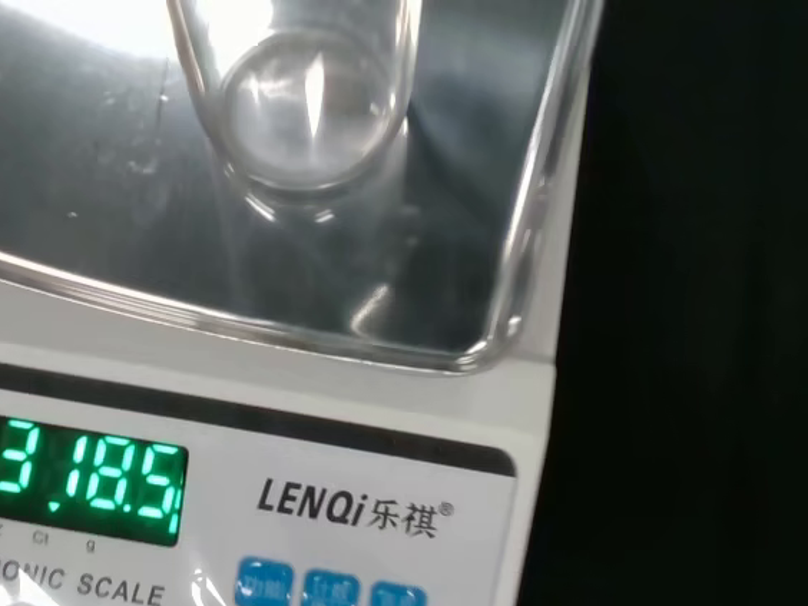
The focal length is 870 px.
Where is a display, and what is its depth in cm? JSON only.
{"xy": [20, 469], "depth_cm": 21.2}
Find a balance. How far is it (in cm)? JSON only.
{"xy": [229, 258], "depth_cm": 19.4}
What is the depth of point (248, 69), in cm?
20.9
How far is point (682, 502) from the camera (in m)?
0.241
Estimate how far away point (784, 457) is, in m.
0.246
